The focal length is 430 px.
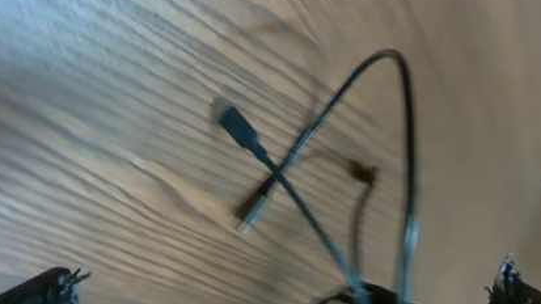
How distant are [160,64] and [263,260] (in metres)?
0.166

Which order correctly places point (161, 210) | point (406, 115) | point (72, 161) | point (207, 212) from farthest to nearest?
point (406, 115)
point (207, 212)
point (161, 210)
point (72, 161)

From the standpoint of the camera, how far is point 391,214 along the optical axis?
0.429m

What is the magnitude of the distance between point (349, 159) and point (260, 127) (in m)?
0.109

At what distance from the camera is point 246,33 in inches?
9.44

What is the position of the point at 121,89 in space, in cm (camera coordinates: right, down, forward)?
(-7.0, -2.9, 20.1)

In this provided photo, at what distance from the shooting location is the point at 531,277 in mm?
882

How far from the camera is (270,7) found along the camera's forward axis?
24.5cm

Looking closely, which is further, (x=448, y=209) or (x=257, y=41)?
(x=448, y=209)

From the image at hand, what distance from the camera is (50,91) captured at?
18.1 cm

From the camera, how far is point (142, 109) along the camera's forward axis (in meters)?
0.211

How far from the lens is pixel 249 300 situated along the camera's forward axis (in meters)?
0.316

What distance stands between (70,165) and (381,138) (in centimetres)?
25.9

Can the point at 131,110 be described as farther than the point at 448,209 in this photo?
No

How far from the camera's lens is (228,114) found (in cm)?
24.9

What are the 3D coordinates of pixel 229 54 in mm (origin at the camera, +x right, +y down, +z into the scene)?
(-22, -54, 236)

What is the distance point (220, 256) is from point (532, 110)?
60.4 centimetres

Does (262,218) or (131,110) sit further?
(262,218)

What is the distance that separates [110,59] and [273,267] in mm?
197

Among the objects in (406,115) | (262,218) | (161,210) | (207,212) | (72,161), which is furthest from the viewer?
(406,115)

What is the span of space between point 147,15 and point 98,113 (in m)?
0.051

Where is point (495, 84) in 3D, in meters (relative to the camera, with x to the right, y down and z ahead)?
(0.282, -0.085, 0.518)

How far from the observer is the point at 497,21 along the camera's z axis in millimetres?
464
